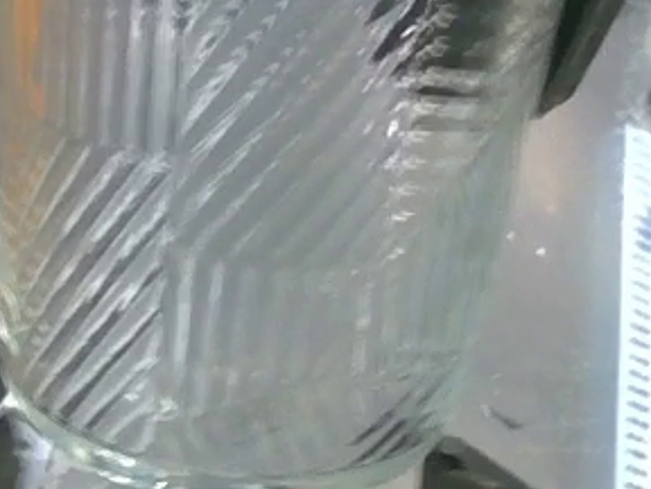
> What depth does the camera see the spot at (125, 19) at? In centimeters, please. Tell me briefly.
Roughly 9.5 centimeters.
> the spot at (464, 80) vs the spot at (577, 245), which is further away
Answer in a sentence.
I think the spot at (577, 245).
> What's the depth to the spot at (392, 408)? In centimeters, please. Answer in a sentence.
The depth is 11.7 centimeters.
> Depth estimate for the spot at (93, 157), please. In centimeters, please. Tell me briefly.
Approximately 10.1 centimeters.
